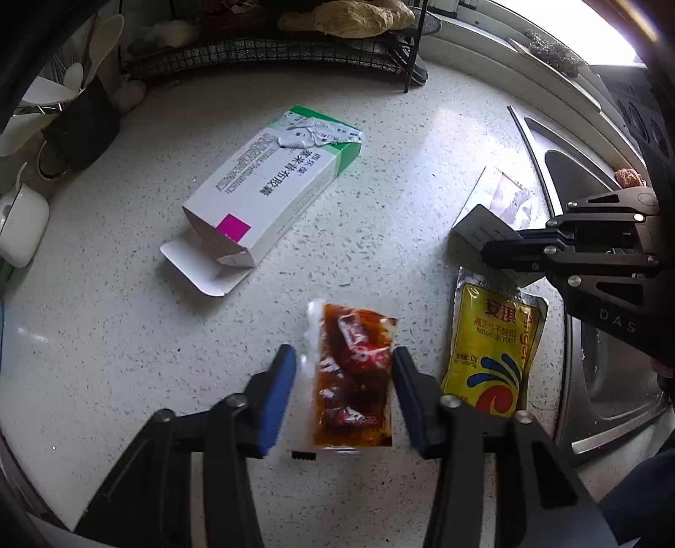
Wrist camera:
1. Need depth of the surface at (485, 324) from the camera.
12.2 cm.
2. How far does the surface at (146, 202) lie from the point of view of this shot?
13.8 cm.
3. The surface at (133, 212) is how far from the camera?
13.5 cm.
